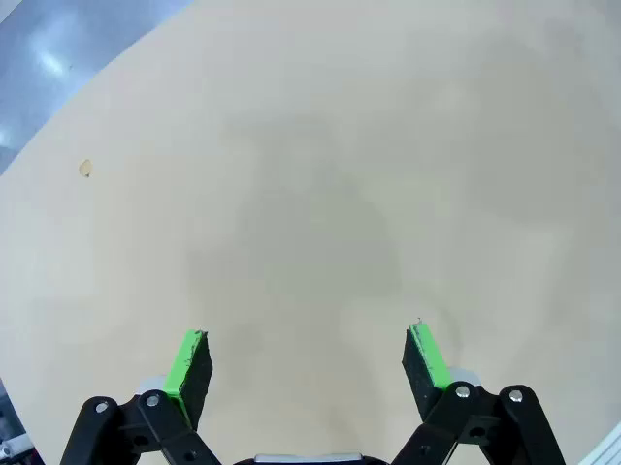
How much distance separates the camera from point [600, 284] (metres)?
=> 0.224 metres.
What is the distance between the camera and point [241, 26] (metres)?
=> 0.283 metres.
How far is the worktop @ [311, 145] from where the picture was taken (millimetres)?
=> 262 millimetres.
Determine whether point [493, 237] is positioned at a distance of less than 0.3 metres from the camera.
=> Yes.
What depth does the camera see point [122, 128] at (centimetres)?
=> 28.3 centimetres.
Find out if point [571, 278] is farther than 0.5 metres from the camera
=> No.
